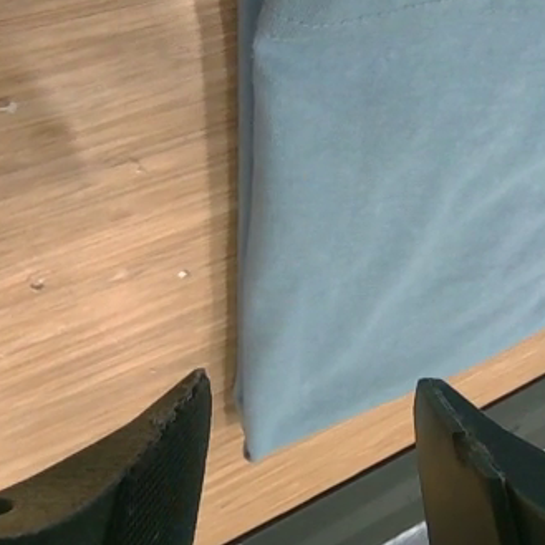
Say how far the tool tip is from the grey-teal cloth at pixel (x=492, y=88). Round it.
11 centimeters from the fingertips.
